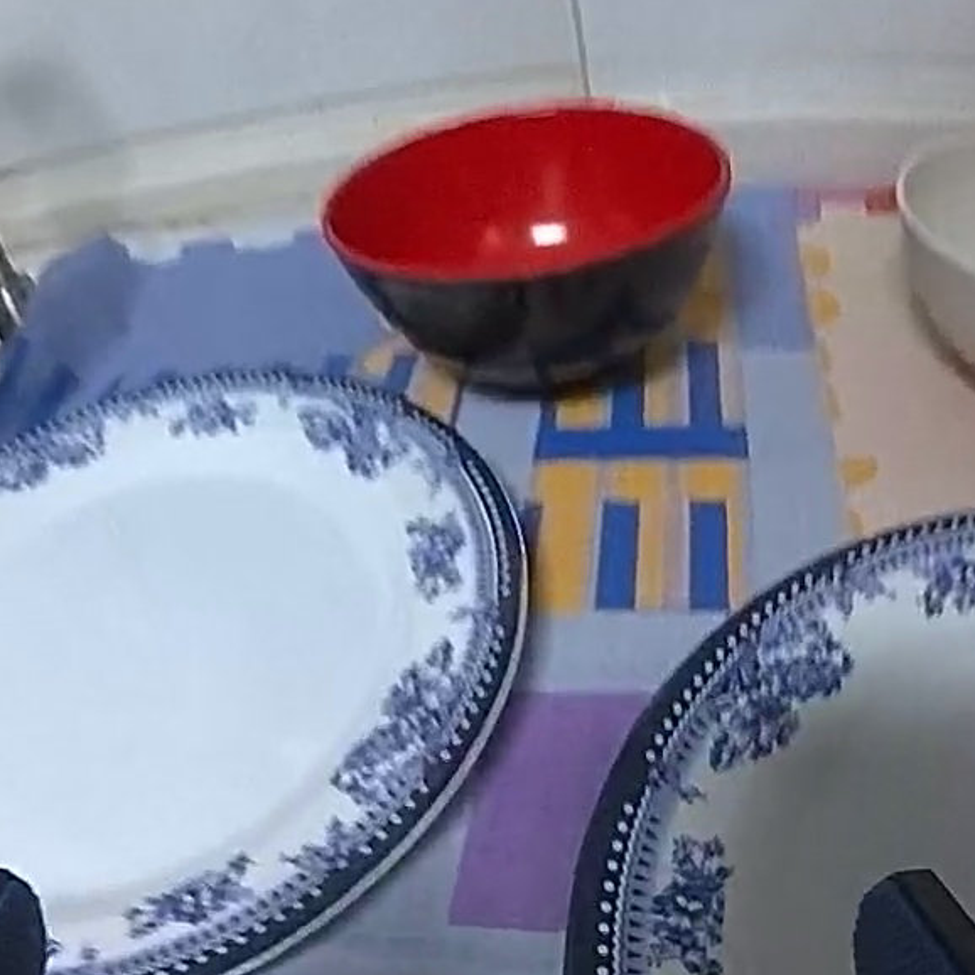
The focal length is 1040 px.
1. Is the blue-and-white patterned plate at (183, 663) to the left or right of the red-and-black bowl at (473, 221) in the image?
left
2. Is the width of the red-and-black bowl at (473, 221) over 0.04 metres? Yes or no?
yes
3. In the image, should the red-and-black bowl at (473, 221) move up or down to reach the blue-and-white patterned plate at (183, 663)?
down
